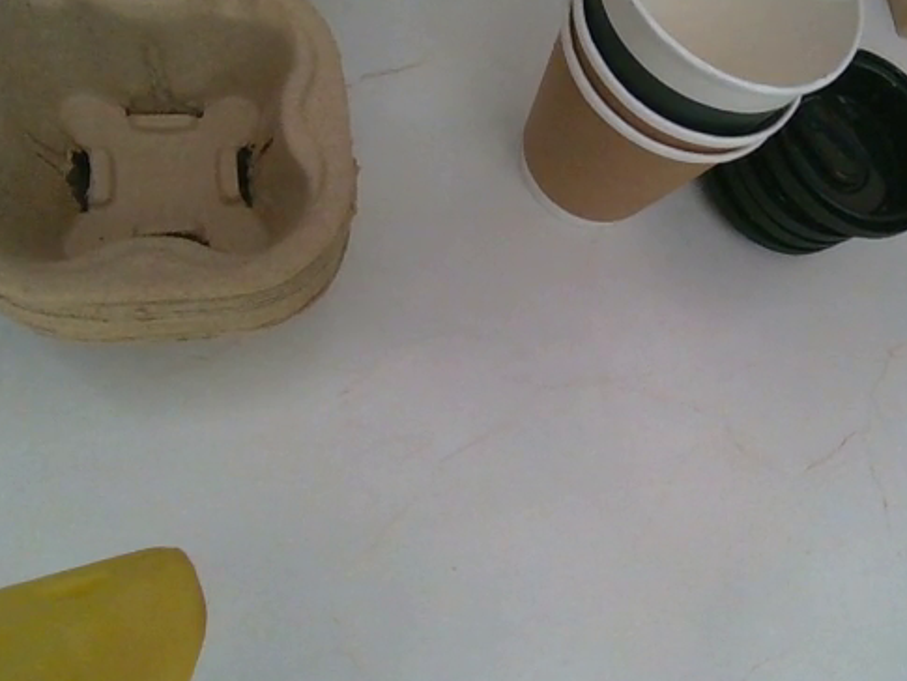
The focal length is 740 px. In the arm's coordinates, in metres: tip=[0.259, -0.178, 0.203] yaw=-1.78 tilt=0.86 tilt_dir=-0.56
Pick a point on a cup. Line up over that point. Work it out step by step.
Cup: at (734, 32)
Going straight down, the gripper lands at: (370, 578)
Offset right in the image: about 0.083 m
Offset up in the image: about 0.160 m
Image right, in the arm's axes = (cos(yaw), sin(yaw)) = (cos(-1.78), sin(-1.78)) = (-0.208, -0.978)
Image up, in the arm's axes = (-sin(yaw), cos(yaw)) = (0.978, -0.208)
Move = offset right * image right + offset up * image up = 0.083 * (-0.208, -0.978) + 0.160 * (0.978, -0.208) = (0.139, -0.114) m
Target = tip + move = (0.259, -0.178) + (0.139, -0.114) = (0.398, -0.292) m
Length of the move = sqrt(0.139^2 + (-0.114)^2) = 0.180 m
Already lined up (within 0.02 m)? 0.180 >= 0.02, so no
